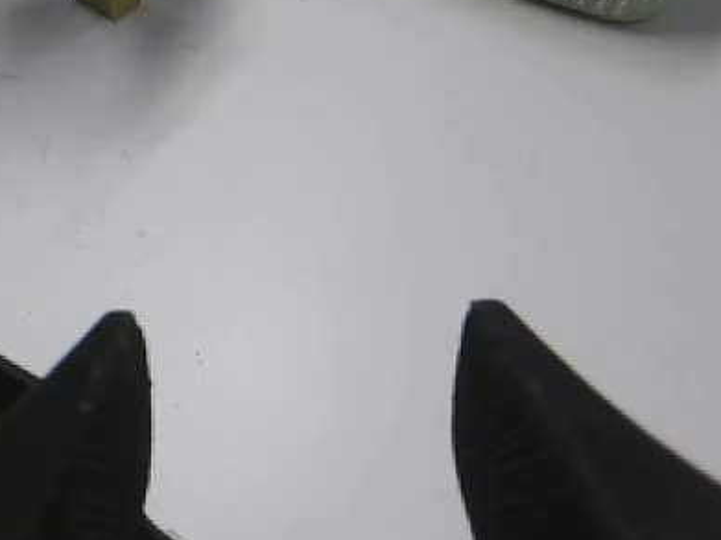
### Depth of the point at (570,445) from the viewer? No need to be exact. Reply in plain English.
The distance between the lens and the point at (570,445) is 9 centimeters.

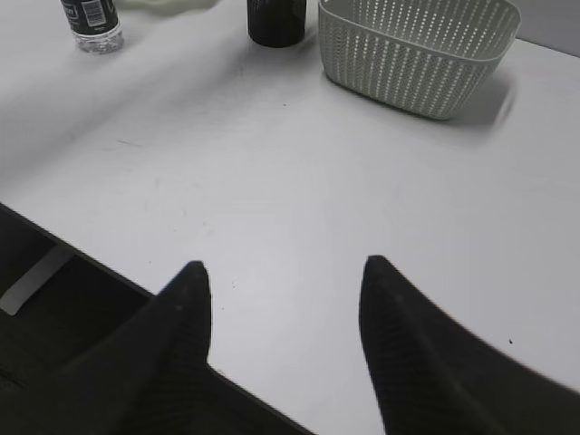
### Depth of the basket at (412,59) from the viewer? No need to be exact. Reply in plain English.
The distance between the lens and the basket at (412,59) is 45 centimeters.

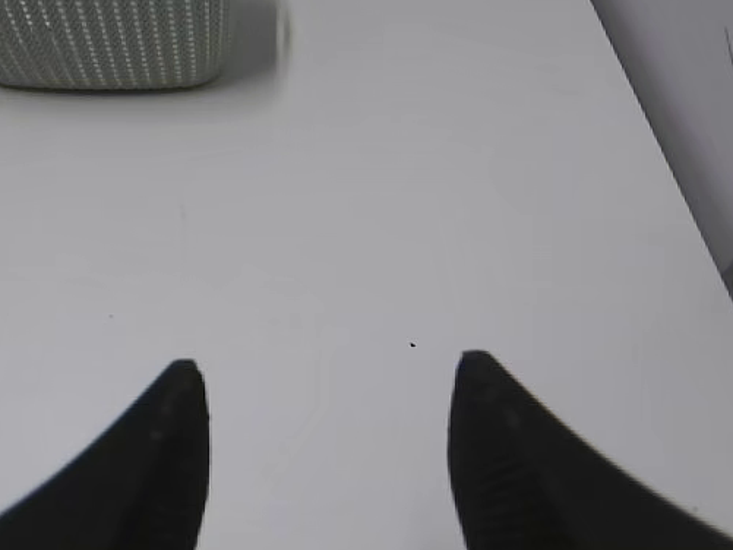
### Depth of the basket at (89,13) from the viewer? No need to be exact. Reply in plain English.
The distance between the lens and the basket at (89,13) is 43 centimeters.

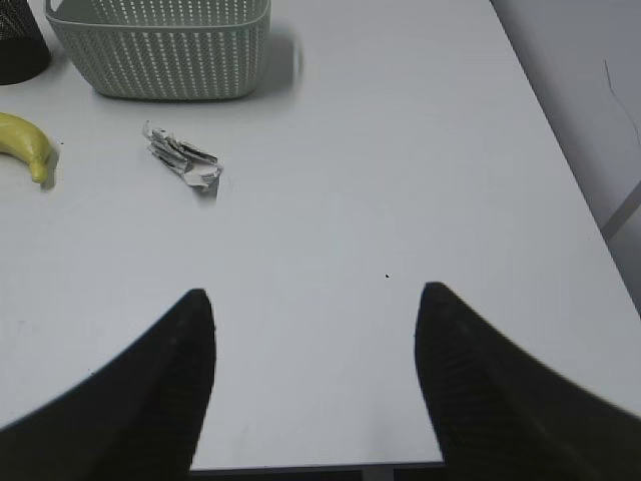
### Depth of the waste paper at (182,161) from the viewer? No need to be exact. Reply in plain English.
The distance between the lens and the waste paper at (182,161) is 44 centimeters.

